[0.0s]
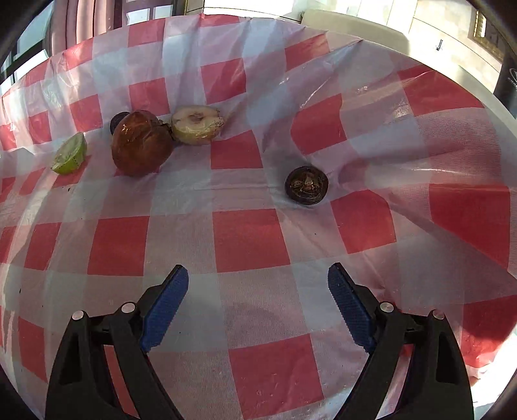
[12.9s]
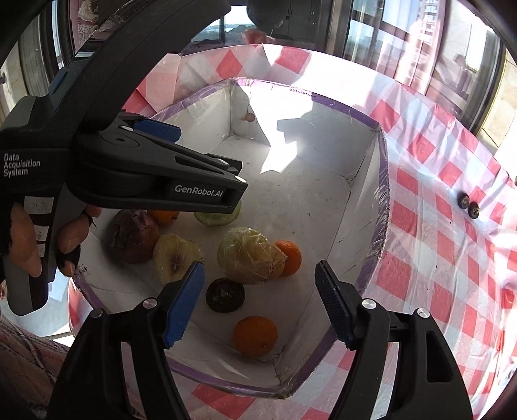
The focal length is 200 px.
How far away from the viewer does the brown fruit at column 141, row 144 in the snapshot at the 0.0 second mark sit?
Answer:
about 14.2 cm
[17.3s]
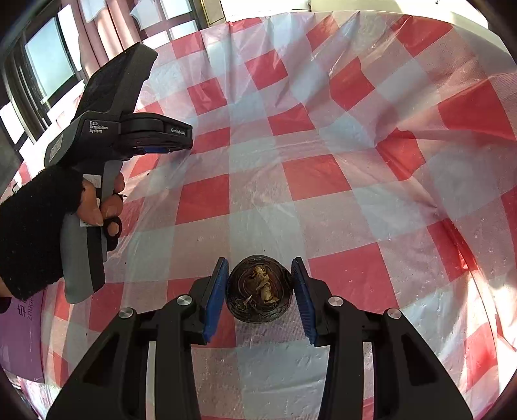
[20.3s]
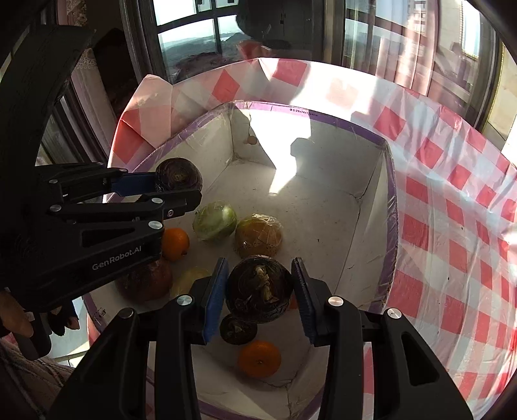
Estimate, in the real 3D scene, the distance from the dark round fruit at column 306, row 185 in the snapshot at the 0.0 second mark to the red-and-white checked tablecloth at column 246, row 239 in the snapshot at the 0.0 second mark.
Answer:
about 7.1 cm
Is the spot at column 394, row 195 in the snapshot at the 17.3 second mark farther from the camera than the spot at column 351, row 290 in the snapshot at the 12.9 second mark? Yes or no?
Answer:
yes
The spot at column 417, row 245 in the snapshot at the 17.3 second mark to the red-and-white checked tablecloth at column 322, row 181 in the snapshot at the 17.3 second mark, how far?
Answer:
about 10.4 cm
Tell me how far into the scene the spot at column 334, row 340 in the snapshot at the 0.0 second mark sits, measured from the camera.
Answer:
about 11.5 cm
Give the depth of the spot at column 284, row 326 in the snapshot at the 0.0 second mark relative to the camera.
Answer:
about 11.9 cm
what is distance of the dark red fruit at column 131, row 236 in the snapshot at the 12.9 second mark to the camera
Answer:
about 17.4 cm
